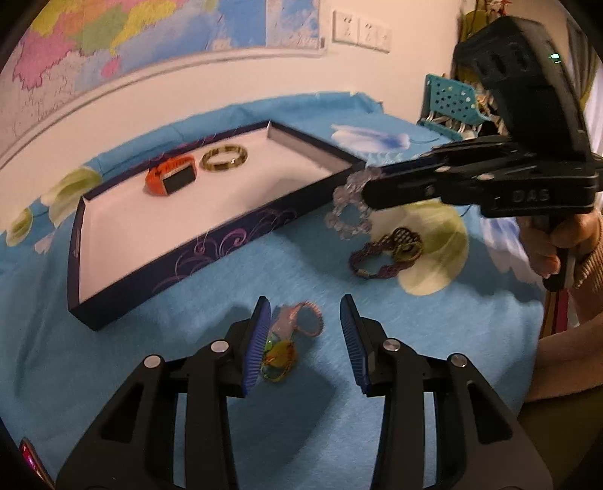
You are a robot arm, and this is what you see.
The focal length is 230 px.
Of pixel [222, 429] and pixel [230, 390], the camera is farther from pixel [230, 390].
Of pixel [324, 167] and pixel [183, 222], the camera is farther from pixel [324, 167].
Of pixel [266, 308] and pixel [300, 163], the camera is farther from pixel [300, 163].
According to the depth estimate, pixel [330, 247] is 18.2 centimetres from the camera.
